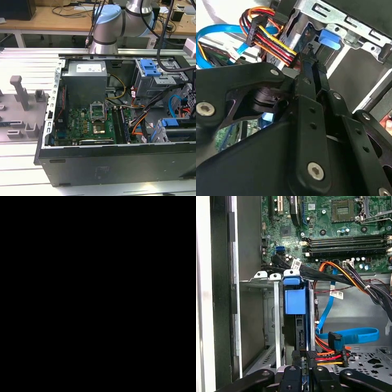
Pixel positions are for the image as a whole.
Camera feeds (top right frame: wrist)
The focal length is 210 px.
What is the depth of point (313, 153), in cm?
6.9
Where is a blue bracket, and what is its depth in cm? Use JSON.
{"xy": [330, 39], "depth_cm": 15.5}
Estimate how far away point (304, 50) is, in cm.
16.8
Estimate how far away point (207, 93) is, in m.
0.08
